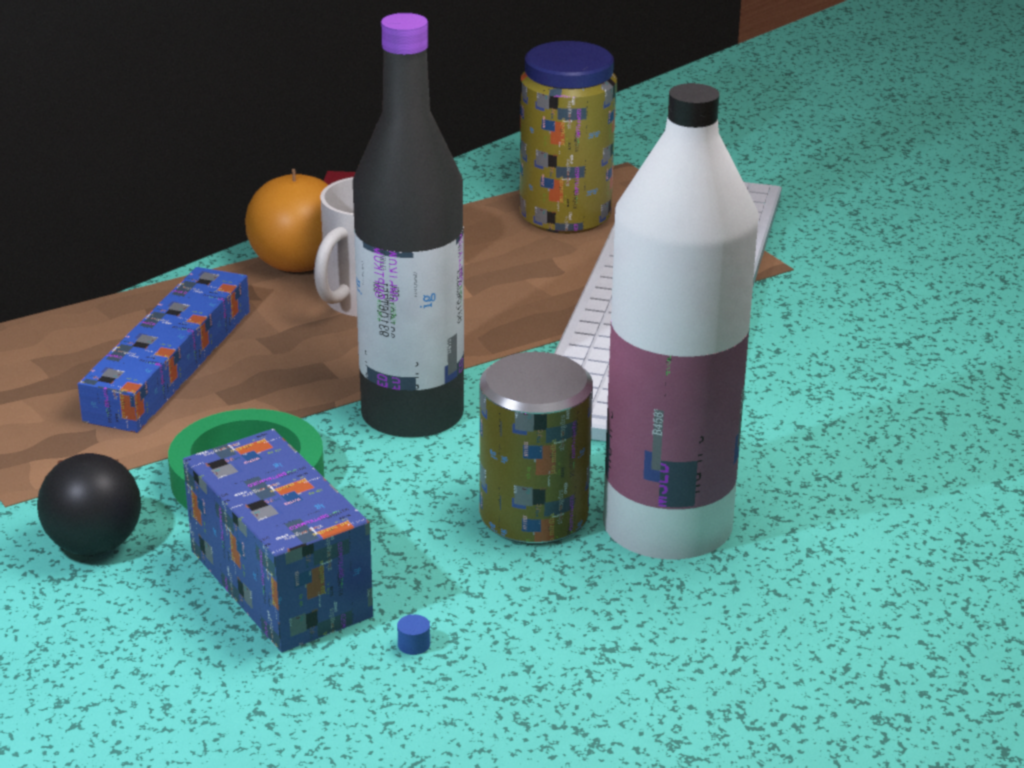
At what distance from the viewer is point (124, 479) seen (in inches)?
49.46

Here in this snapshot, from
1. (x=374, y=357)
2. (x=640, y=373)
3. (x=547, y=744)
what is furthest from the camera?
(x=374, y=357)

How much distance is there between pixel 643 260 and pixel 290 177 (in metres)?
0.502

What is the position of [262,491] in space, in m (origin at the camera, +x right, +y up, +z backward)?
(-0.156, -0.067, -1.211)

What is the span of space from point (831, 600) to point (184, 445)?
45.3cm

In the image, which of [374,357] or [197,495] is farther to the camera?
[374,357]

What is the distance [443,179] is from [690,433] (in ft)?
0.811

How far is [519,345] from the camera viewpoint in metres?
1.515

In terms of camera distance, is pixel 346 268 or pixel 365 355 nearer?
pixel 365 355

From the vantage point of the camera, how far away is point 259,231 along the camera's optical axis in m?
1.577

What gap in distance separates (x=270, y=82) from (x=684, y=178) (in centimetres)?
97.5

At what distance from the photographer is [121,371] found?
1410mm

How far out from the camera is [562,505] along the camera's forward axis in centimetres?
127.7

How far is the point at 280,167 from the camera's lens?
209.9 centimetres

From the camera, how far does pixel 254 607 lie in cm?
121.0

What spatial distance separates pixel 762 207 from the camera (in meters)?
1.690

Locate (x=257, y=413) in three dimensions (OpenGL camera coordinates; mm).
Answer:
(-181, -21, -1382)
